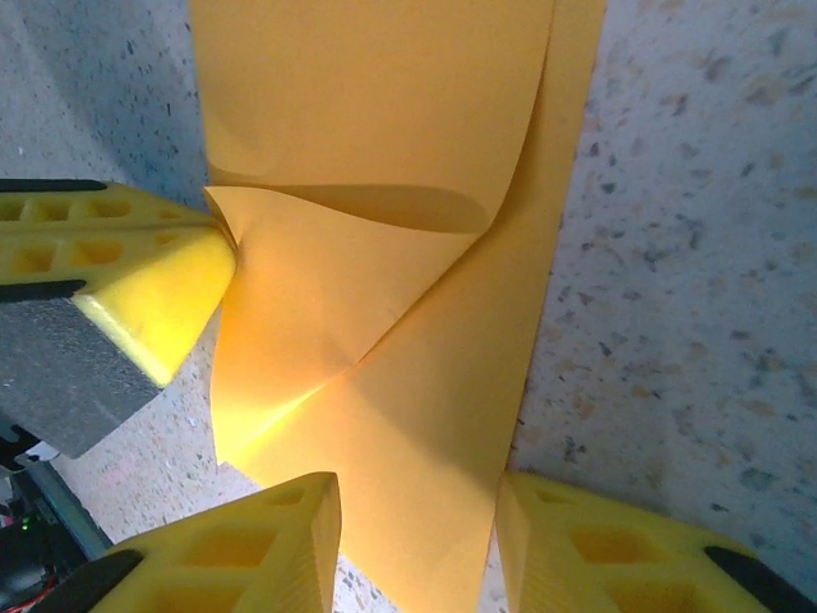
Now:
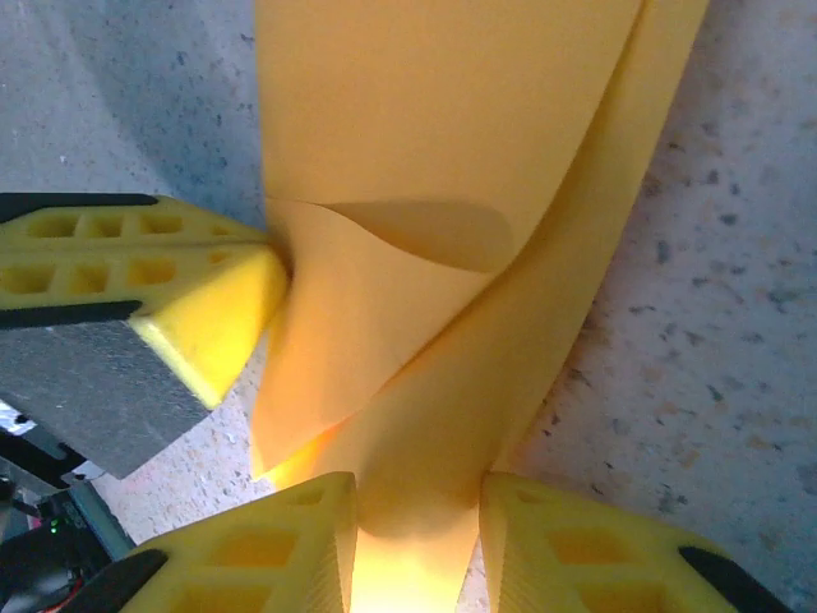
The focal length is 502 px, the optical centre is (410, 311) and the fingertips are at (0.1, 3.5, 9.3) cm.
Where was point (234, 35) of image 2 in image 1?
[179, 23]
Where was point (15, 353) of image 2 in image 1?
out of view
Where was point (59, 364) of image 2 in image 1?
[4, 342]
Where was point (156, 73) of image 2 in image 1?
[107, 63]
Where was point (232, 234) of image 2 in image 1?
[180, 217]
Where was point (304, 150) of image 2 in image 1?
[246, 135]
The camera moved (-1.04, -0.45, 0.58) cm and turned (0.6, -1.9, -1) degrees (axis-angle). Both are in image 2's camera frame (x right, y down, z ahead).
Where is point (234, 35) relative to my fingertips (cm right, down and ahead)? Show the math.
Match in image 1: (179, 23)
Lens distortion: small
Without the rotation = (179, 23) rotated by (-0.6, 1.9, 1) degrees = (205, 30)
Parallax in x = 205 - 234 = -29 px
Pixels from centre = 205 - 410 = -205 px
Depth = (focal length · move right - pixels from centre · move ahead) / parallax = (502 · (-1.04) - (-205) · 0.58) / (-29) = (-522.08 - (-118.9)) / (-29) = -403.18 / (-29) = 13.9 cm
Right of the camera ≈ -4.9 cm
Down from the camera ≈ -7.8 cm
Offset = (right, down, depth) - fingertips = (-4.9, -7.8, 13.9) - (0.1, 3.5, 9.3) = (-5.0, -11.3, 4.6) cm
Between the fingers? no
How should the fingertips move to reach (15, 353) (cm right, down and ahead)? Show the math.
Match in image 1: out of view, so can't triangulate
Depth ≈ 9.5 cm
Right of the camera = (x - centre x) · depth / focal length = (15 - 410) · 9.5 / 502 = -7.5 cm
Down from the camera = (y - centre y) · depth / focal length = (353 - 311) · 9.5 / 502 = 0.8 cm
Offset = (right, down, depth) - fingertips = (-7.5, 0.8, 9.5) - (0.1, 3.5, 9.3) = (-7.6, -2.7, 0.2) cm
Between the fingers? no
